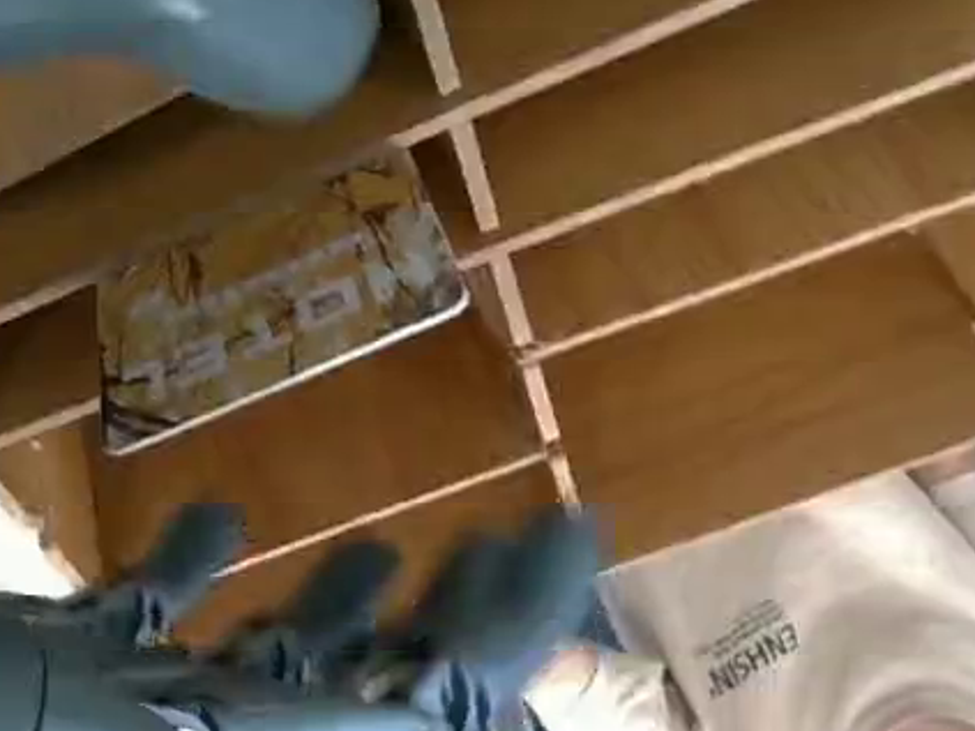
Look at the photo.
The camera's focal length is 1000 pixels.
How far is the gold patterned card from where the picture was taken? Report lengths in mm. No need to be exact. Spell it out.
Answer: one hundred forty-two millimetres
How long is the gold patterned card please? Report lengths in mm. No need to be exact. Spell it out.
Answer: fifty-four millimetres
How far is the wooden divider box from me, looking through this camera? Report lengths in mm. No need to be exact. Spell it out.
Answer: one hundred sixty-four millimetres
